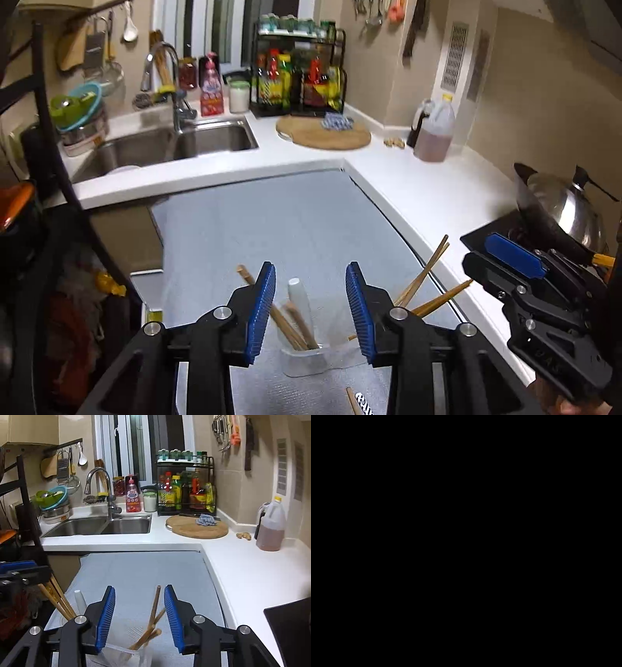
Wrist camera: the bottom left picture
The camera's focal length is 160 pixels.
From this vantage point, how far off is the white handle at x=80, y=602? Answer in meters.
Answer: 0.221
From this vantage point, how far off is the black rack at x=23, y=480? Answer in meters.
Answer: 0.503
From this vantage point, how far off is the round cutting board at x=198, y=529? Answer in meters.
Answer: 0.765
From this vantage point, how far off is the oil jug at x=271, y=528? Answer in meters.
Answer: 0.553
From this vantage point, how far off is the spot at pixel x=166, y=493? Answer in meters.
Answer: 0.996
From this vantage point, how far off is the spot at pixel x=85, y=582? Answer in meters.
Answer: 0.509
